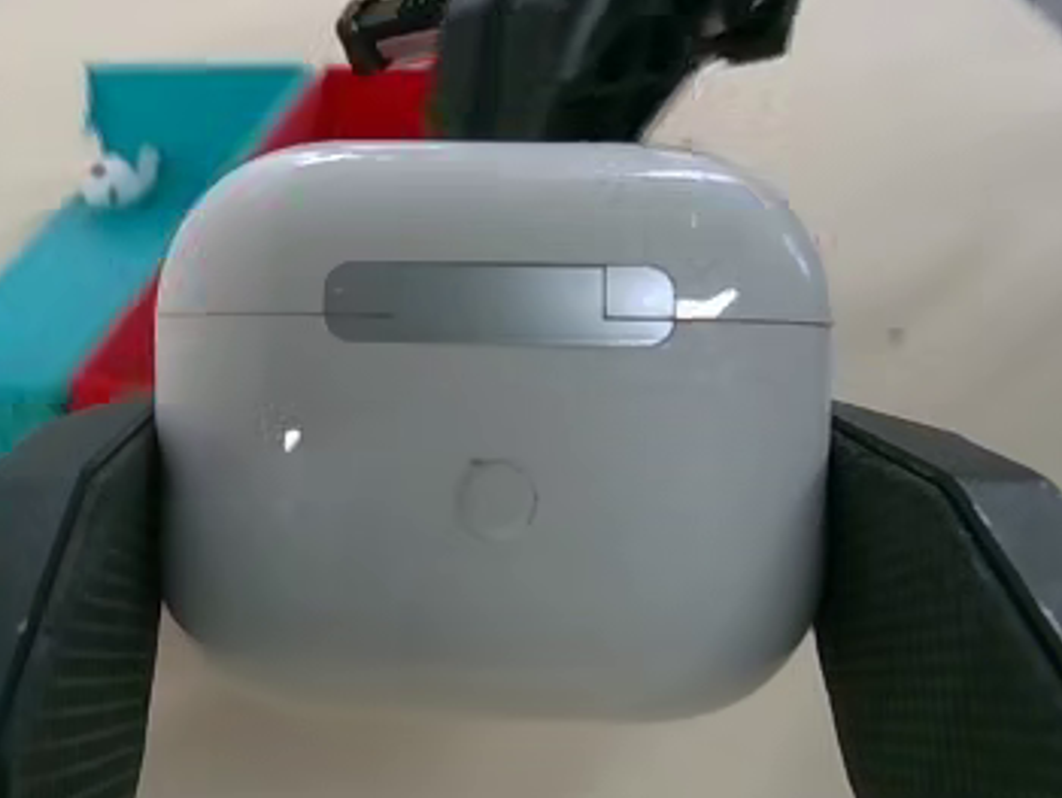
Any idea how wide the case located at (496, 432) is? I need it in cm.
Around 5.2 cm.

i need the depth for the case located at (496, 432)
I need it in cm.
Around 8.8 cm.

